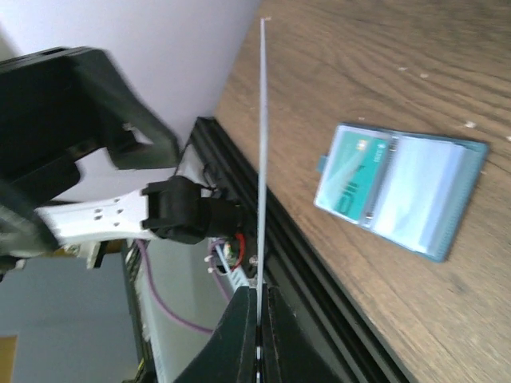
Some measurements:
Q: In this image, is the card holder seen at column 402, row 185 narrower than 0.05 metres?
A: no
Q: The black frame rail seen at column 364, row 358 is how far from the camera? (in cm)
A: 31.1 centimetres
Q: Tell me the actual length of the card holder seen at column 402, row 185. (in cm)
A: 14.4 centimetres
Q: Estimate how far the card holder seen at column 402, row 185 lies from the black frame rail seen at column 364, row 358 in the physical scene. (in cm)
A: 17.8 centimetres
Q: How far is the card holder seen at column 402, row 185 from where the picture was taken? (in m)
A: 0.286 metres
